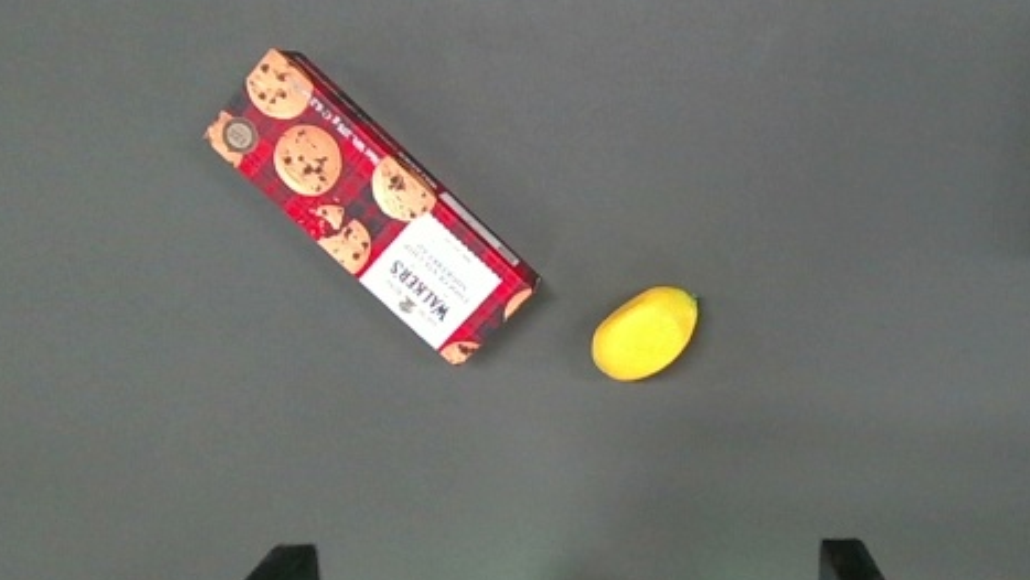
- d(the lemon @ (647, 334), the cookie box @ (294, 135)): 264 mm
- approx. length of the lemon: 82 mm
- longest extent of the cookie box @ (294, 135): 225 mm
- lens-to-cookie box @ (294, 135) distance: 547 mm
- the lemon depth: 585 mm
